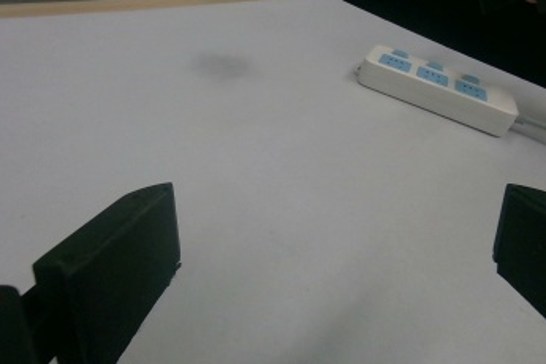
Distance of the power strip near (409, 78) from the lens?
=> 357 mm
